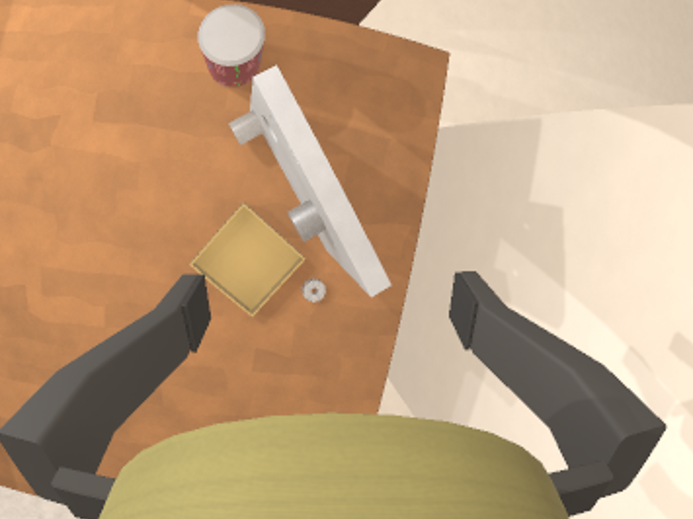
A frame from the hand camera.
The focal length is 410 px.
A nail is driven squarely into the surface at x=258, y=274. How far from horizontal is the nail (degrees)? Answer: 90
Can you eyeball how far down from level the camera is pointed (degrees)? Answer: 71
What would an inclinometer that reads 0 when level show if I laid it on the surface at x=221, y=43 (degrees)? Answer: 0
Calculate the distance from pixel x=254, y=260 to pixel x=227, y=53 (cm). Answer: 26
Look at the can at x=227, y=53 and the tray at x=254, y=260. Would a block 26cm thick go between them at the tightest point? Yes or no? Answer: No
